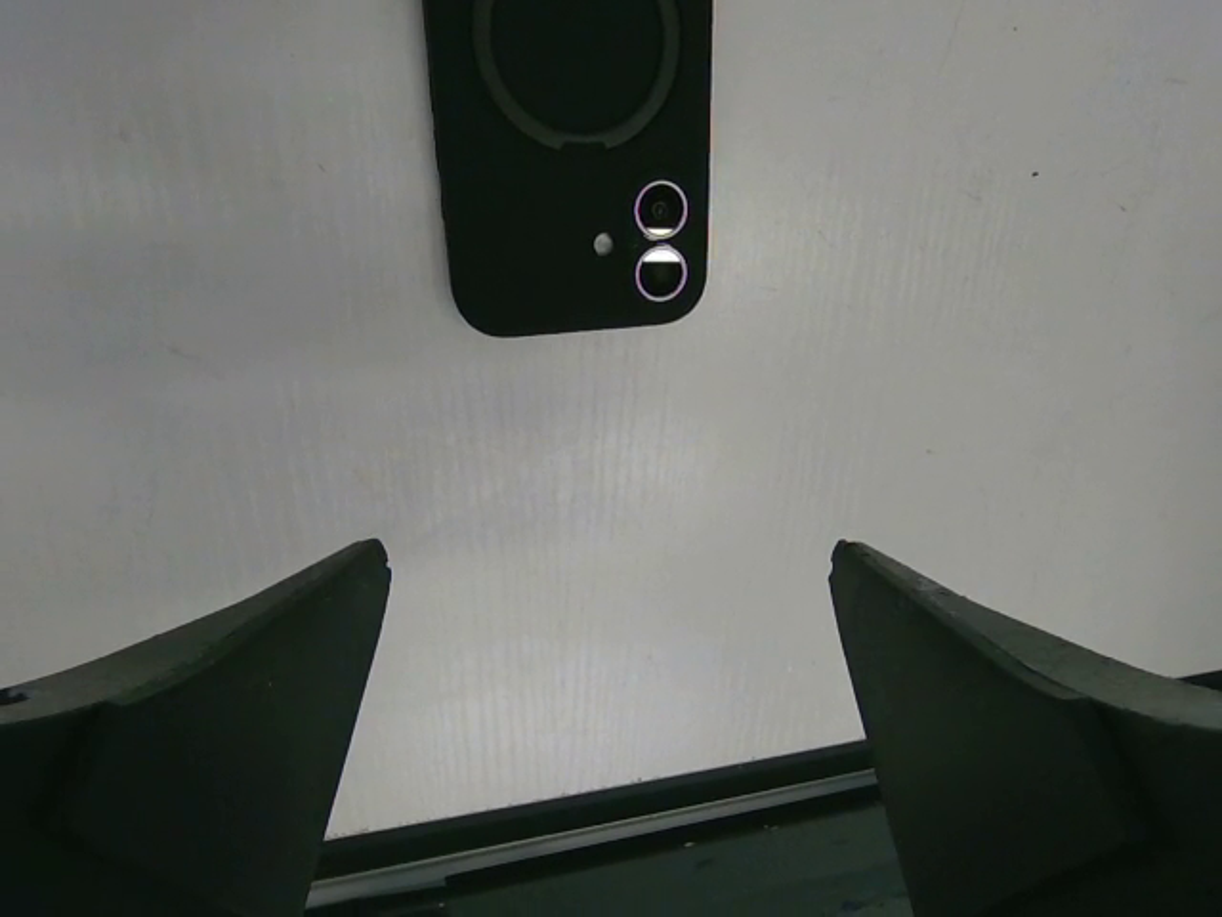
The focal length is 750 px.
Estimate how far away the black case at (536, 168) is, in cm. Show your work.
True size: about 7.4 cm
Endpoints: (438, 168), (707, 168)
Apparent size = 707 - 438 = 269 px
Distance from the camera = focal length * true size / apparent size = 750 * 7.4 / 269 = 20.6 cm
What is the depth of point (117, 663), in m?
0.09
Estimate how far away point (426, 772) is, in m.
0.27
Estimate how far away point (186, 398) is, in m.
0.20
